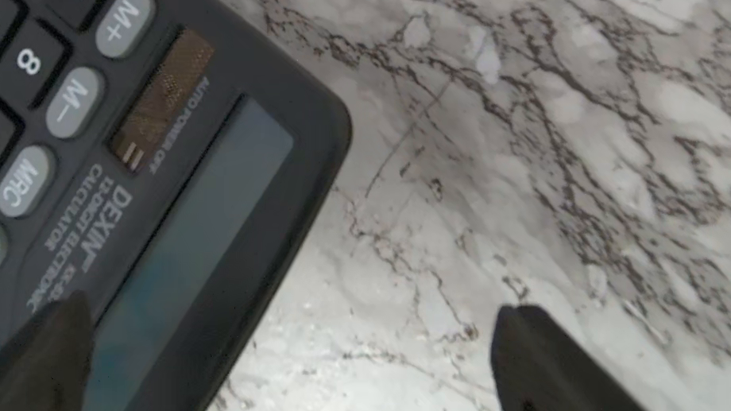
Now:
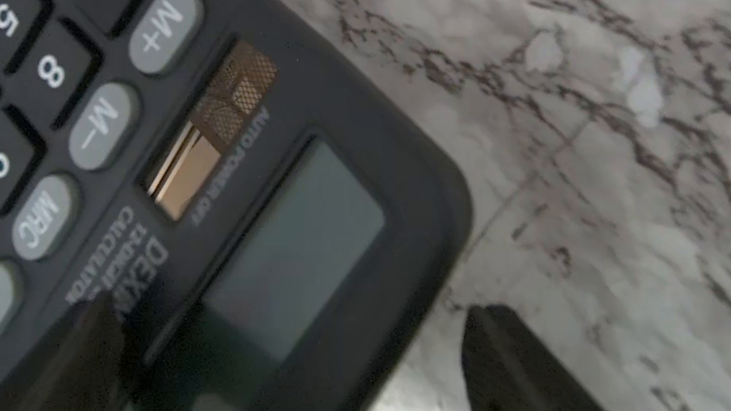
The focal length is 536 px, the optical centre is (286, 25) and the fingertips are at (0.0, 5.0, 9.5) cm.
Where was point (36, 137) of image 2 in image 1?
[15, 116]
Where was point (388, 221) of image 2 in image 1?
[295, 143]
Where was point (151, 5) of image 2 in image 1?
[113, 4]
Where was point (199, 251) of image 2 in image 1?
[156, 192]
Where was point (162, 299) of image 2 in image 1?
[126, 233]
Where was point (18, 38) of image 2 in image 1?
out of view
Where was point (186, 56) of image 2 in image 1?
[142, 42]
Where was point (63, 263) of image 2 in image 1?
[42, 216]
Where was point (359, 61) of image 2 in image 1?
[279, 43]
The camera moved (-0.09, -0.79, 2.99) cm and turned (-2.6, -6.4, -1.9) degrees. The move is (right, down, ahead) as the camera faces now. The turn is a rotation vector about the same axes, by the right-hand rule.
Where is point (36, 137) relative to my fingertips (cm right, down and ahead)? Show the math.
In image 1: (15, 116)
Lens distortion: small
Without the rotation = (15, 116) rotated by (2.6, 6.4, 1.9) degrees = (86, 80)
Parallax in y = 80 − 137 = -57 px
Pixels from centre = 80 − 25 = 55 px
Depth = (focal length × move down − pixels from centre × move ahead) ÷ parallax = (536 × (-0.79) − 55 × 2.99) ÷ (-57) = (-423.44 − 164.45) ÷ (-57) = -587.89 ÷ (-57) = 10.3 cm
Right of the camera ≈ -4.8 cm
Down from the camera ≈ 2.0 cm
Offset = (right, down, depth) − fingertips = (-4.8, 2.0, 10.3) − (0.0, 5.0, 9.5) = (-4.8, -3.0, 0.8) cm
Would closing now pinch that exact spot? no
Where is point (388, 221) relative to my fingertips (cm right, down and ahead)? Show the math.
In image 1: (295, 143)
Lens distortion: small
Without the rotation = (295, 143) rotated by (2.6, 6.4, 1.9) degrees = (351, 120)
Parallax in y = 120 − 221 = -101 px
Pixels from centre = 120 − 25 = 95 px
Depth = (focal length × move down − pixels from centre × move ahead) ÷ parallax = (536 × (-0.79) − 95 × 2.99) ÷ (-101) = (-423.44 − 284.05) ÷ (-101) = -707.49 ÷ (-101) = 7.0 cm
Right of the camera ≈ 1.3 cm
Down from the camera ≈ 2.4 cm
Offset = (right, down, depth) − fingertips = (1.3, 2.4, 7.0) − (0.0, 5.0, 9.5) = (1.3, -2.6, -2.5) cm
Would closing now pinch that exact spot? no
